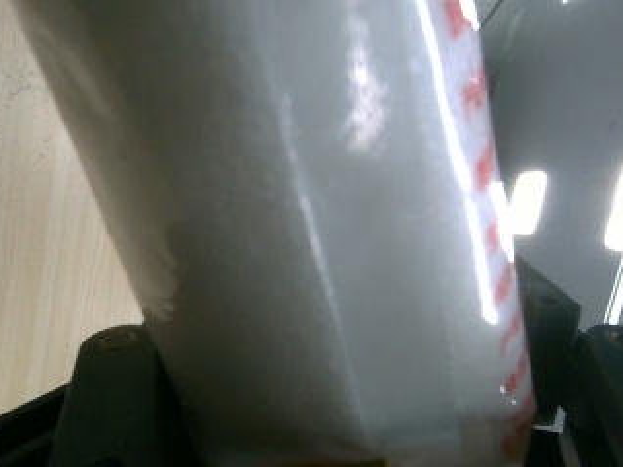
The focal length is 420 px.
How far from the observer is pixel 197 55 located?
1.81 inches

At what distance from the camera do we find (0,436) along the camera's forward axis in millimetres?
64

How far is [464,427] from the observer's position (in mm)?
64

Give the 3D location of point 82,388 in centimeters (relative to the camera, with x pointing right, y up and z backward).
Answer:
(-3.4, -2.3, -6.2)

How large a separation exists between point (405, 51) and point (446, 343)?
0.131ft

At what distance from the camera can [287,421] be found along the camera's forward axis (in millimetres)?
61

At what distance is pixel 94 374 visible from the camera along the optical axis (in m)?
0.06

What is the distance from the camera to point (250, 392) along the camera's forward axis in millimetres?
61

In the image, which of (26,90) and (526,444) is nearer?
(526,444)

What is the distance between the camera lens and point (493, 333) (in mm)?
64

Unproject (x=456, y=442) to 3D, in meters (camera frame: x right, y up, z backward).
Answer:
(0.022, -0.032, -0.064)

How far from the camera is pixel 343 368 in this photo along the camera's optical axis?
0.193ft

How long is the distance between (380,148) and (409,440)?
4.3 centimetres

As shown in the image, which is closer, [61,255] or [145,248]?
[145,248]

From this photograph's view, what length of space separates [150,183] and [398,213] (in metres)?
0.03

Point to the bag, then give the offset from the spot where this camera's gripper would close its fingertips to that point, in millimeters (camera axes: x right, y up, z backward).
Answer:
[312,224], offset (-7, 8, 60)
